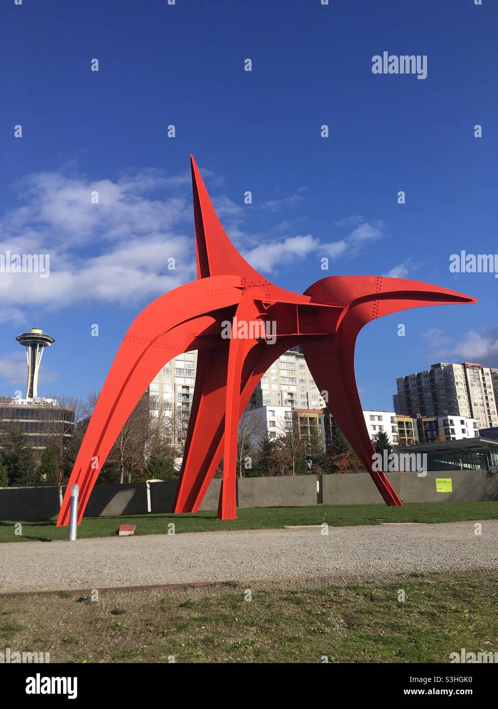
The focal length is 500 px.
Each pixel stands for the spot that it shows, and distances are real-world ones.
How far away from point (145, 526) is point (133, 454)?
2610cm

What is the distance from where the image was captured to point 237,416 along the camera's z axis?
57.1 ft

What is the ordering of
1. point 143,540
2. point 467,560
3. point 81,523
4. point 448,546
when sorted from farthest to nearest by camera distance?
point 81,523
point 143,540
point 448,546
point 467,560

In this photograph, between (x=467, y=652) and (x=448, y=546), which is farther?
(x=448, y=546)

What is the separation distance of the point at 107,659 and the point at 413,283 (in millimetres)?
18760

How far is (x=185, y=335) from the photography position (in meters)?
18.6

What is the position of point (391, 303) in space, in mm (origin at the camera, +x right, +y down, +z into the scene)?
(5816, -2074, 20375)

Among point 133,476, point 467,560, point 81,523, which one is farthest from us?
point 133,476

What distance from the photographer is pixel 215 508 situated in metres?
23.6

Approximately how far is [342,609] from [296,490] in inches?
801

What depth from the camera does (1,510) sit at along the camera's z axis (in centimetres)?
2167

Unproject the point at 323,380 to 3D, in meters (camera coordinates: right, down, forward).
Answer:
(3.08, 1.07, 20.77)

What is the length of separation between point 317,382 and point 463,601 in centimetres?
1590

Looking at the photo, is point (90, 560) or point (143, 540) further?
point (143, 540)

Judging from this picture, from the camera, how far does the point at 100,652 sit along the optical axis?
4.21m

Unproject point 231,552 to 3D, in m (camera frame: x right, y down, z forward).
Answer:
(-0.32, 3.66, 9.22)

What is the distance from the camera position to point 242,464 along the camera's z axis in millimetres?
47719

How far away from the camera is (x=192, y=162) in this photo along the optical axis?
21.1 meters

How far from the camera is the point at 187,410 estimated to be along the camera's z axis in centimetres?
7906

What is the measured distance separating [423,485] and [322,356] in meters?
10.7

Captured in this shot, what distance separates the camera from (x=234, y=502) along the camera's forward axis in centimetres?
1644

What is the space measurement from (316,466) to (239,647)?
52.4 metres
